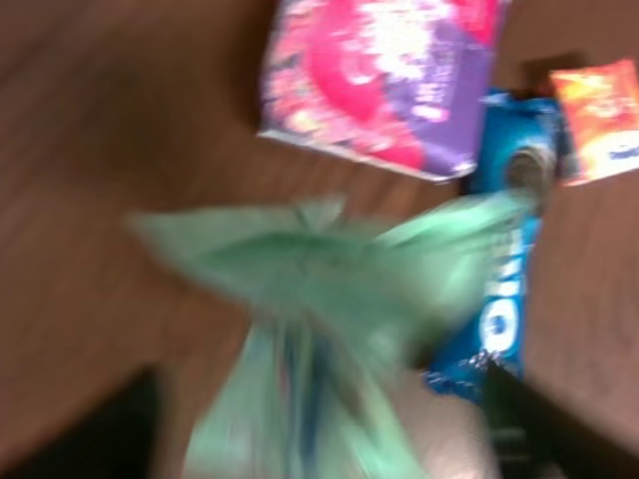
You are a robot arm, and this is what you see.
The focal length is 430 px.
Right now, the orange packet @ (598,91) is 0.295 m from the gripper tips.
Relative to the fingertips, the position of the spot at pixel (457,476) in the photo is lower.
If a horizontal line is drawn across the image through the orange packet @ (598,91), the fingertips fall below it.
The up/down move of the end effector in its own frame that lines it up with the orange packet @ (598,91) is 0.042 m up.
